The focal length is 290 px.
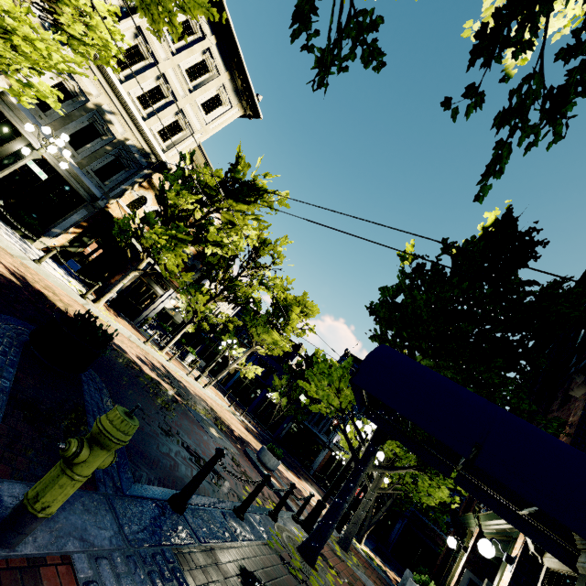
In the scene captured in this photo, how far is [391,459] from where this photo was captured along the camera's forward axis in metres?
10.7

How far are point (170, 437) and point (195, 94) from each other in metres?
16.7

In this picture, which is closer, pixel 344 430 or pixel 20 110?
pixel 344 430

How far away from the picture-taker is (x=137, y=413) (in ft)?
20.4

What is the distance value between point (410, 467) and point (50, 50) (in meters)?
14.3

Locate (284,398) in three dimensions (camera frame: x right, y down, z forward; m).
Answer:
(-0.97, 11.81, 32.72)

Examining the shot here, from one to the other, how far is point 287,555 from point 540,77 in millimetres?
8064

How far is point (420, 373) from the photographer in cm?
503

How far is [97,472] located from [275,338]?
1772 cm

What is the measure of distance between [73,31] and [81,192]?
6713mm

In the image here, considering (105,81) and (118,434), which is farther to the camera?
(105,81)

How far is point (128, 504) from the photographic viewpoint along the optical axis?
3.15 m

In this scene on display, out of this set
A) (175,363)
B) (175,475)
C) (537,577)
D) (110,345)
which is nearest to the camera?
(175,475)

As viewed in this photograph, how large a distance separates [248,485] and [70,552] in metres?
7.10

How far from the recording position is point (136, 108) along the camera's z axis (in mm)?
14133

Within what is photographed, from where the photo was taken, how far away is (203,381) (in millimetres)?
24016

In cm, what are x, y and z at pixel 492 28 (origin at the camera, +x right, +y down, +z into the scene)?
(153, -203, 225)

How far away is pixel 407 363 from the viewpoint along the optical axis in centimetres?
527

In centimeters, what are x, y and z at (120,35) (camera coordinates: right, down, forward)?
(-507, -757, 861)

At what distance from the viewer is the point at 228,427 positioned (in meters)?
14.6

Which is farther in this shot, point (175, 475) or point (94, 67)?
point (94, 67)

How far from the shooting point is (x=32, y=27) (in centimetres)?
745

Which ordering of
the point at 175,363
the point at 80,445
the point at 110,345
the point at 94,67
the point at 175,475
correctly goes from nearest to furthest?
the point at 80,445 < the point at 175,475 < the point at 110,345 < the point at 94,67 < the point at 175,363
